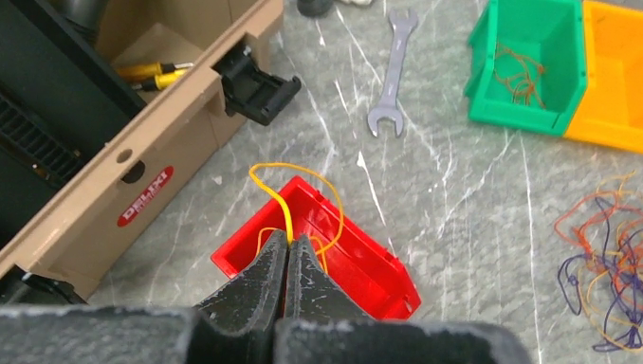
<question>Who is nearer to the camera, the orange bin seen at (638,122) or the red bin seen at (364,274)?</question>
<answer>The red bin</answer>
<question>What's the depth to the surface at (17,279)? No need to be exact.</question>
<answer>0.28 m</answer>
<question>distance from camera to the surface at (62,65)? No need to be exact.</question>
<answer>0.41 m</answer>
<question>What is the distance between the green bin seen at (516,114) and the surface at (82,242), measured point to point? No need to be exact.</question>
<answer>0.50 m</answer>
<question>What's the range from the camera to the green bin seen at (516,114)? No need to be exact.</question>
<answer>0.51 m</answer>
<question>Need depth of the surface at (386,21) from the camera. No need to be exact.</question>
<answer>0.61 m</answer>
